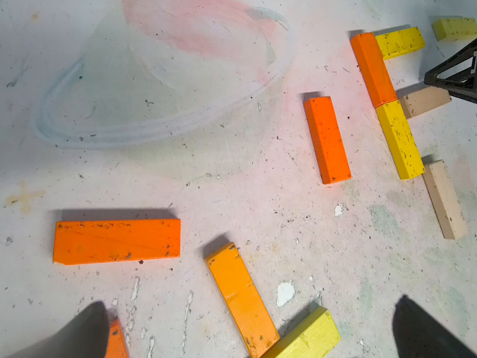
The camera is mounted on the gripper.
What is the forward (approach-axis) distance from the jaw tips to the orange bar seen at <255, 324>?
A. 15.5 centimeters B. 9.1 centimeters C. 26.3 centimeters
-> B
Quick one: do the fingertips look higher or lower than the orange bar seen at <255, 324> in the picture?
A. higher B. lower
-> A
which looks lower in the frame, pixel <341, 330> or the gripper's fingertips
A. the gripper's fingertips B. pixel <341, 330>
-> B
